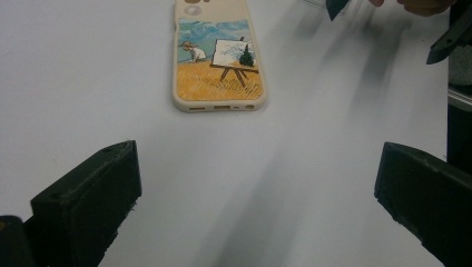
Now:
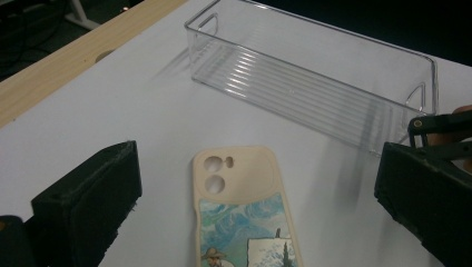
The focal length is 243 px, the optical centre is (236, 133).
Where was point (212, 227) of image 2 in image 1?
[188, 31]
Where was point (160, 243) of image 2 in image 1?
[146, 44]
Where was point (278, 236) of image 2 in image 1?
[242, 40]
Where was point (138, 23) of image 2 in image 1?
out of view
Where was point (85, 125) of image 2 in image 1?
out of view
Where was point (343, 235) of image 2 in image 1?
[297, 53]
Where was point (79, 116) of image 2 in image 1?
out of view
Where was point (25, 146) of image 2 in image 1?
out of view
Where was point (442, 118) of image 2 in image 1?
moved
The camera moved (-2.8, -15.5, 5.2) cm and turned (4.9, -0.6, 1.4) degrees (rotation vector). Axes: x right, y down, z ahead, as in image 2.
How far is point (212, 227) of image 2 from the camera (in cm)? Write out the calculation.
Same point in image 1: (188, 31)
Lens distortion: small
Without the rotation = (188, 31) rotated by (-4.9, 0.6, -1.4) degrees = (190, 56)
Parallax in y = 56 - 227 = -171 px
Pixels from centre = 56 - 133 = -77 px
Depth = (focal length * move down - pixels from centre * move ahead) / parallax = (243 * (-15.5) - (-77) * 5.2) / (-171) = (-3766.5 - (-400.4)) / (-171) = -3366.1 / (-171) = 19.7 cm
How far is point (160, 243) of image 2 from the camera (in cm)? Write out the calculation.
Same point in image 1: (146, 44)
Lens distortion: small
Without the rotation = (146, 44) rotated by (-4.9, 0.6, -1.4) degrees = (149, 69)
Parallax in y = 69 - 243 = -174 px
Pixels from centre = 69 - 133 = -64 px
Depth = (focal length * move down - pixels from centre * move ahead) / parallax = (243 * (-15.5) - (-64) * 5.2) / (-174) = (-3766.5 - (-332.8)) / (-174) = -3433.7 / (-174) = 19.7 cm
